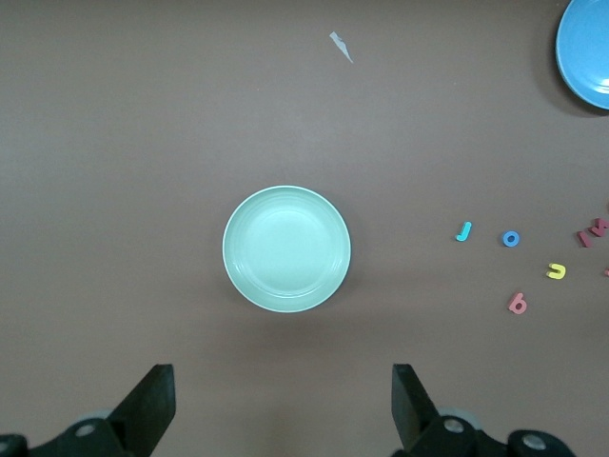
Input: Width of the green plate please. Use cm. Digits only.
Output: 19.5
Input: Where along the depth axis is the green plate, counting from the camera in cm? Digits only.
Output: 58.6
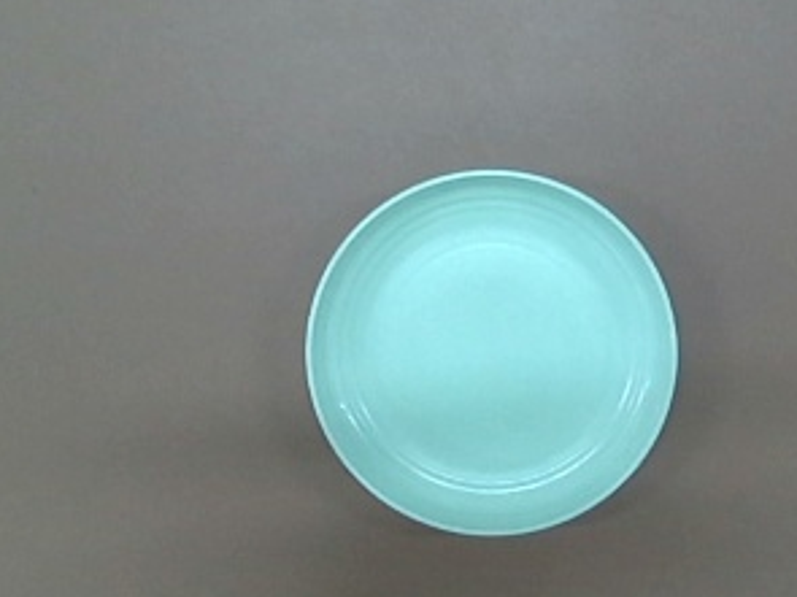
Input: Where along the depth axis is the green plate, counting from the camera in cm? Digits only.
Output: 57.7
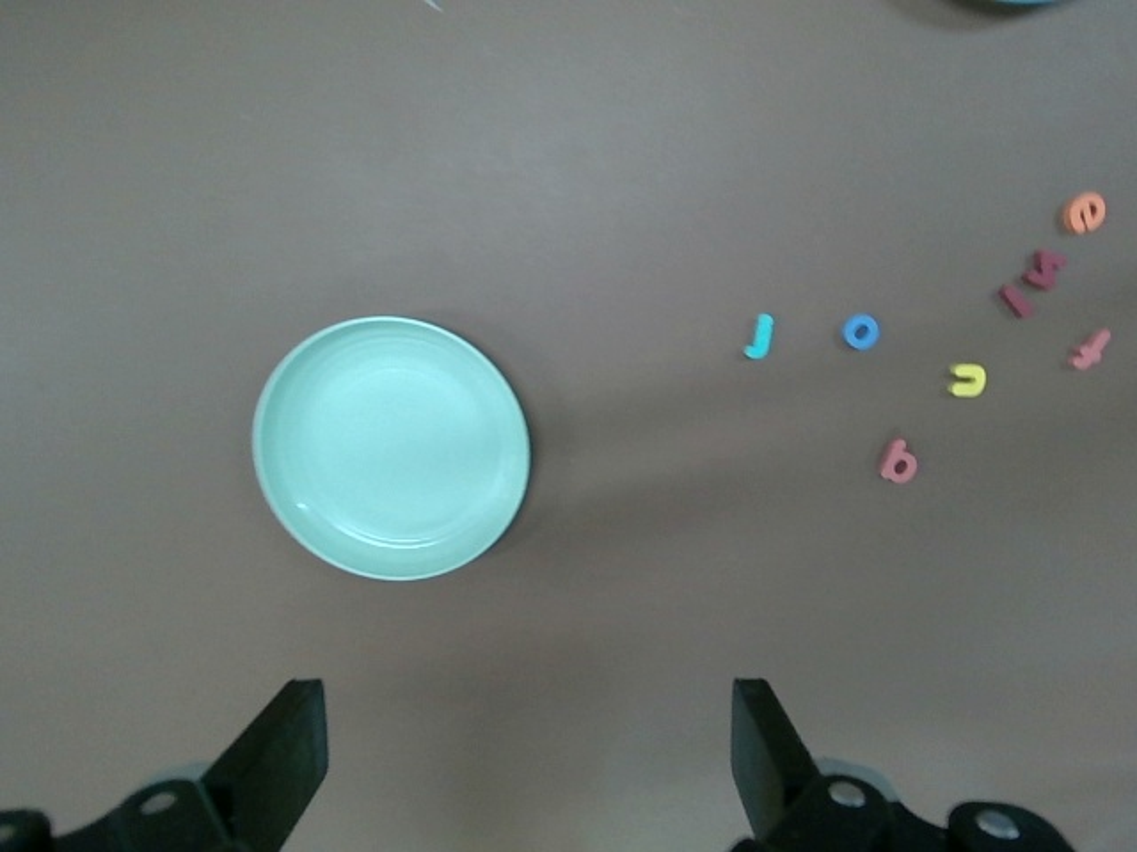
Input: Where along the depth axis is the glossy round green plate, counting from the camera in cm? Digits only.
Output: 51.7
